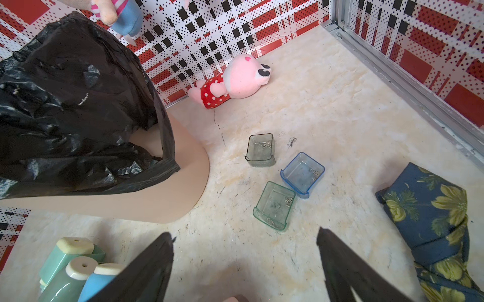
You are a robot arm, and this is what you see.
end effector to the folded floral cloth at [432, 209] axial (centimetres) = 8.1
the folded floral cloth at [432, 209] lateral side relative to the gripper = right
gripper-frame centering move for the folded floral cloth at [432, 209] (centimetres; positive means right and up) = [21.1, -5.4]
